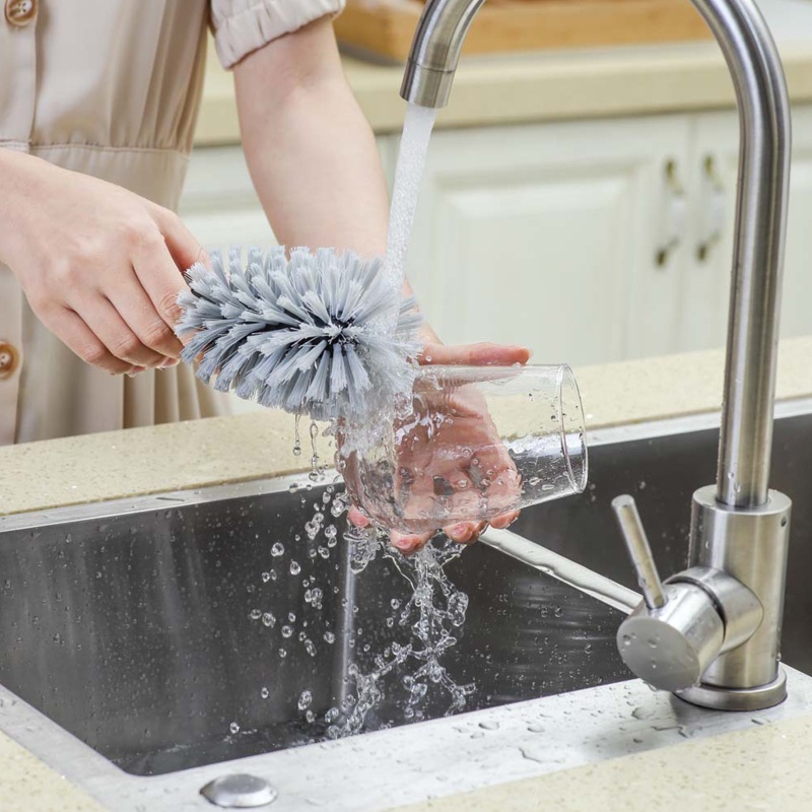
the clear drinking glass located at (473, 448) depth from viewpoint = 3.7 feet
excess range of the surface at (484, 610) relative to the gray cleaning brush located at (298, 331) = 0.9 feet
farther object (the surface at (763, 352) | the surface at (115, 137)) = the surface at (115, 137)
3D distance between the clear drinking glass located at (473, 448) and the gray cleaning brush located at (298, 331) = 0.4 feet
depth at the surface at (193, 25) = 5.0 feet
